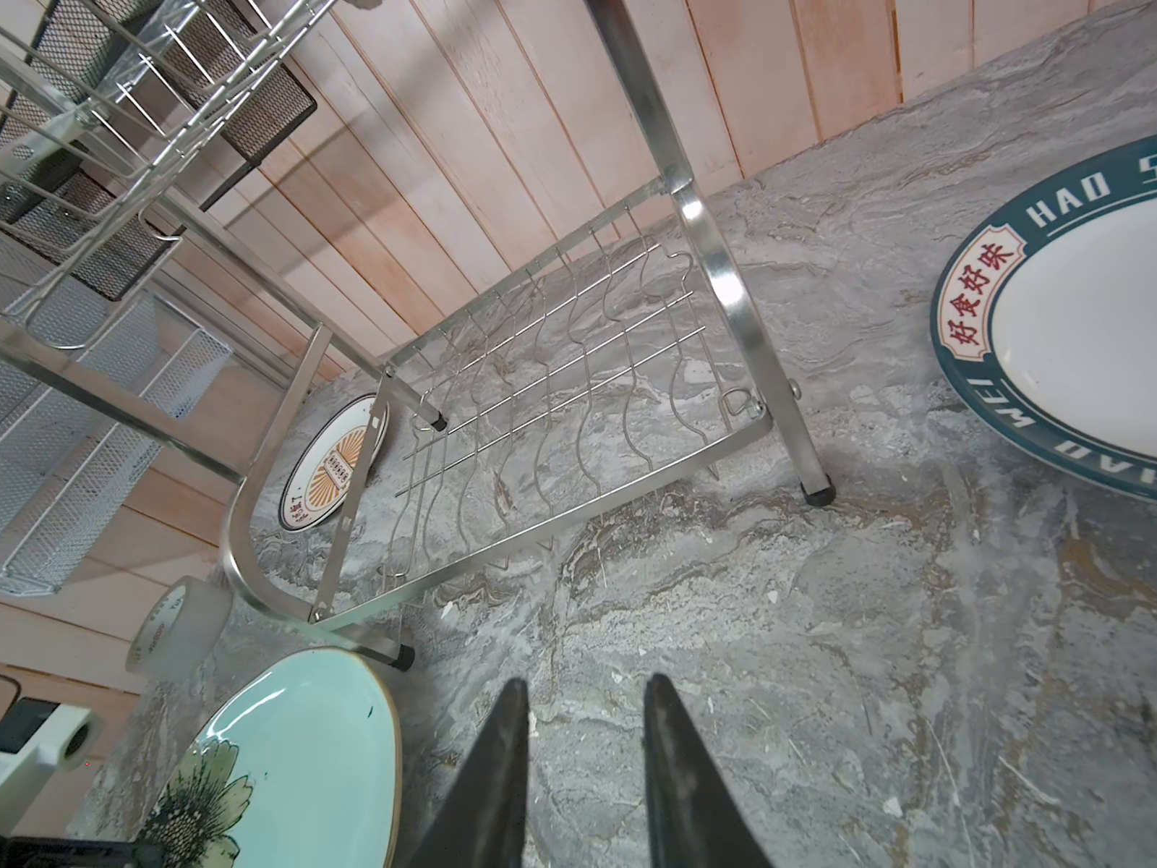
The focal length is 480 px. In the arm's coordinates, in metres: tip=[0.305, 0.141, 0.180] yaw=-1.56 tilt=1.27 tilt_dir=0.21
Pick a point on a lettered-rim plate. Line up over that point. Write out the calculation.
Lettered-rim plate: pixel (1011, 239)
Going straight down, the gripper lands at: (800, 807)
Error right in the image: about 0.187 m
Error up in the image: about 0.220 m
Image right, in the arm's axes = (cos(yaw), sin(yaw)) = (cos(-1.56), sin(-1.56)) = (0.011, -1.000)
Image up, in the arm's axes = (-sin(yaw), cos(yaw)) = (1.000, 0.011)
Move = error right * image right + error up * image up = 0.187 * (0.011, -1.000) + 0.220 * (1.000, 0.011) = (0.222, -0.185) m
New position = tip + move = (0.305, 0.141) + (0.222, -0.185) = (0.527, -0.044) m
Distance to move = sqrt(0.222^2 + (-0.185)^2) = 0.289 m
Lined up before the move (within 0.02 m)? 0.289 >= 0.02, so no
